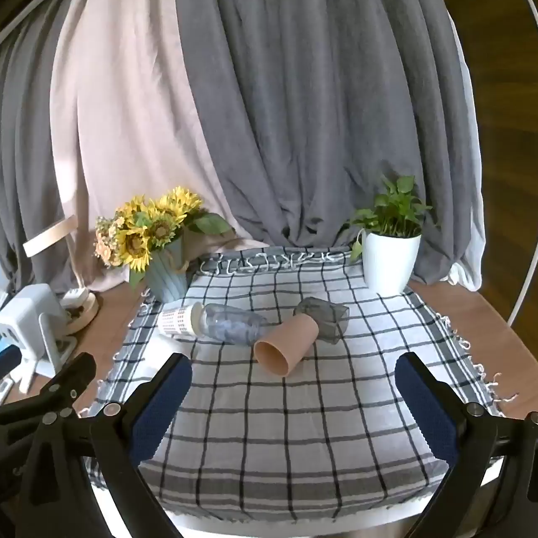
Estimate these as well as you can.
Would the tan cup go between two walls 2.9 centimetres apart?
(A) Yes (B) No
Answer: (B) No
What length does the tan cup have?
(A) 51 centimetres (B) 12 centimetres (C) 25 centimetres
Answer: (B) 12 centimetres
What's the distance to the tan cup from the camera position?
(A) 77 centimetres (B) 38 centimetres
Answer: (B) 38 centimetres
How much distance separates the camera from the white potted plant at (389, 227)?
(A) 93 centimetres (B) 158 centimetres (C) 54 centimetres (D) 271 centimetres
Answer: (C) 54 centimetres
